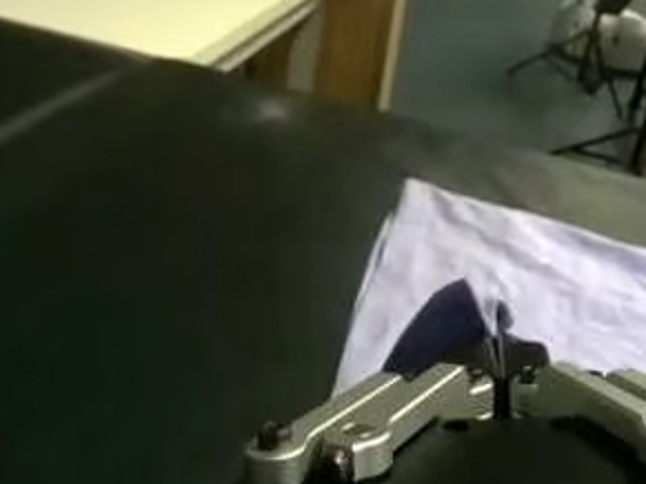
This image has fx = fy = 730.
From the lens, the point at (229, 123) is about 53.9 centimetres away.
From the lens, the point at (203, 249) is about 40.8 centimetres away.
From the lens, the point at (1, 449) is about 29.0 centimetres away.
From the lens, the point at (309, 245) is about 42.1 centimetres away.
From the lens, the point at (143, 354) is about 33.9 centimetres away.
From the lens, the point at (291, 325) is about 36.3 centimetres away.
